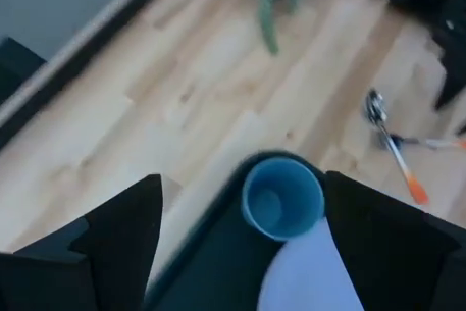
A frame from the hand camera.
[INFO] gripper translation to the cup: 8.3 centimeters right, 18.4 centimeters down and 28.2 centimeters forward
